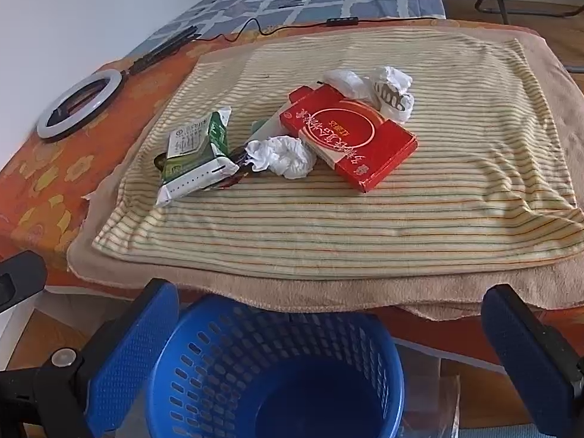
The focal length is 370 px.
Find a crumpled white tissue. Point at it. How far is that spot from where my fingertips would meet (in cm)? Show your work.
Where the fingertips would meet: at (330, 275), depth ≈ 12.9 cm
Crumpled white tissue: at (281, 156), depth ≈ 37.7 cm
Ahead = object depth - fingertip depth = 37.7 - 12.9 = 24.8 cm
Right of the fingertips ≈ -4.9 cm
Down from the fingertips ≈ -5.6 cm
Distance = √(ahead² + right² + down²) = √(24.8² + (-4.9)² + (-5.6)²) = 25.9 cm
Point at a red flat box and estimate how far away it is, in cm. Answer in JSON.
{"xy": [351, 137], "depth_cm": 36.6}
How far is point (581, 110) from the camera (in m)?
0.41
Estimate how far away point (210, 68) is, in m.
0.65
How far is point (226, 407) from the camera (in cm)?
40.4
